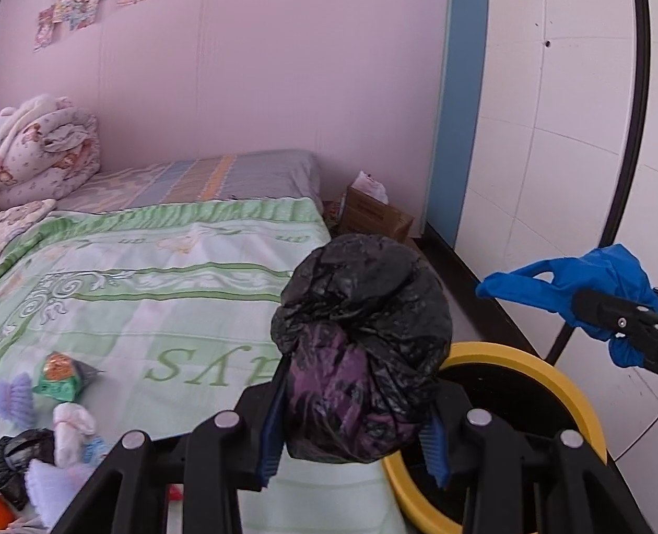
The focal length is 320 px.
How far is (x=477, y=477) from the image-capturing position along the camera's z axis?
5.1cm

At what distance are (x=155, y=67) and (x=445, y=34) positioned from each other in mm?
1458

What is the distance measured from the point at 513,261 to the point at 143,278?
1051 millimetres

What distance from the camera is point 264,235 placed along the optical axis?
2.042 ft

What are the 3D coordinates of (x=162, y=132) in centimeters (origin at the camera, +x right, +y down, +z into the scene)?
(-86.0, -69.0, 138.1)

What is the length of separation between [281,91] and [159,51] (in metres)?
0.696

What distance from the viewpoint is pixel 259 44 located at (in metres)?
1.224

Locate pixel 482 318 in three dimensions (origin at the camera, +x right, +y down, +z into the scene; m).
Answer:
(0.601, 0.199, 1.149)

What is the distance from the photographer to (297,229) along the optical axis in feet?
2.174

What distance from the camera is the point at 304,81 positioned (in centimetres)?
134.4

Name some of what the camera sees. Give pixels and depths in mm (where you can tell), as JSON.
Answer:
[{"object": "green bedspread", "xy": [168, 288], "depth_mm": 451}, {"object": "yellow-rimmed bin", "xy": [578, 408], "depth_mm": 269}, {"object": "folded quilt", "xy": [43, 147]}, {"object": "crumpled black plastic bag", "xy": [362, 341], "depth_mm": 87}]

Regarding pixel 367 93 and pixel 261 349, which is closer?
pixel 261 349

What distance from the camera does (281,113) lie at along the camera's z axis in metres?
1.417

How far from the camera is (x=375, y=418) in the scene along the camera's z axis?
7.7 cm

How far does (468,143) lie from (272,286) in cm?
113.3

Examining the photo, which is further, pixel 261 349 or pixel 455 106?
pixel 455 106

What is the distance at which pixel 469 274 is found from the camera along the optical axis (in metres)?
1.255

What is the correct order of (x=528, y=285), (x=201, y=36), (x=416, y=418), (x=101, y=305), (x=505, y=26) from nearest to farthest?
(x=416, y=418), (x=528, y=285), (x=101, y=305), (x=505, y=26), (x=201, y=36)
